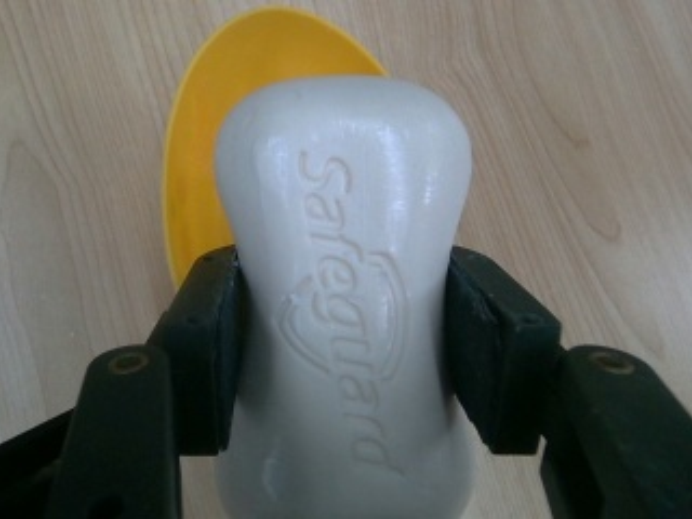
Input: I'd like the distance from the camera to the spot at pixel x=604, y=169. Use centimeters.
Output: Looking through the camera, the spot at pixel x=604, y=169 is about 21.2 cm away.
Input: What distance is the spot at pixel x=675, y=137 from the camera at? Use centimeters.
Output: From the viewpoint of this photo, the spot at pixel x=675, y=137 is 22.2 cm away.
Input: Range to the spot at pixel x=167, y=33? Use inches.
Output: Along the camera's viewing axis, the spot at pixel x=167, y=33 is 7.2 in out.
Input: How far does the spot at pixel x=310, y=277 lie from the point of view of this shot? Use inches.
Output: The distance between the lens and the spot at pixel x=310, y=277 is 3.2 in.
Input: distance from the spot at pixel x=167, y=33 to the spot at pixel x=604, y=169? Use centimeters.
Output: In the real scene, the spot at pixel x=167, y=33 and the spot at pixel x=604, y=169 are separated by 19.2 cm, point to point.
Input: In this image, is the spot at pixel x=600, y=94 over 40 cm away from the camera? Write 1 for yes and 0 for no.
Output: 0
